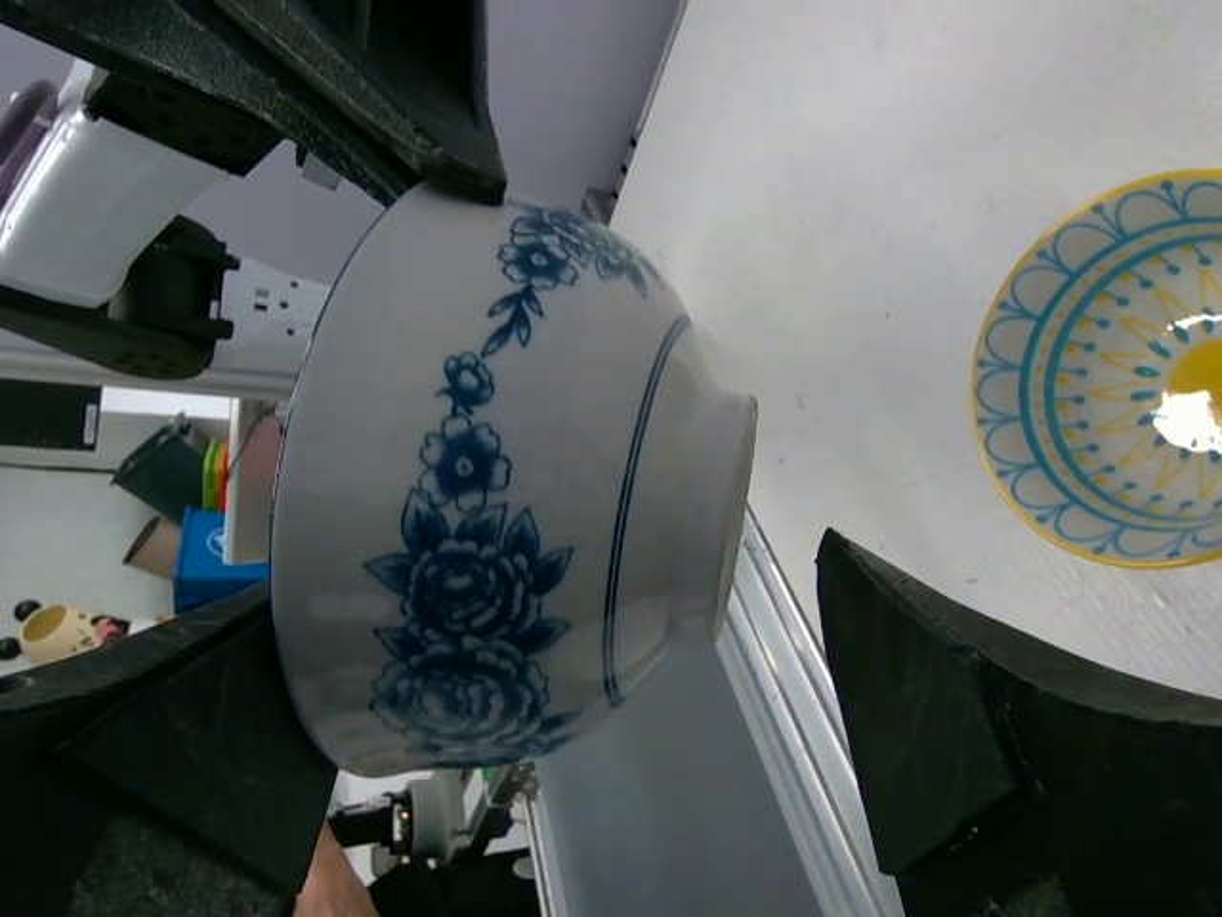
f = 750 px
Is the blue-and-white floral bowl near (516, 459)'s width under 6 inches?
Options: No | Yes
Yes
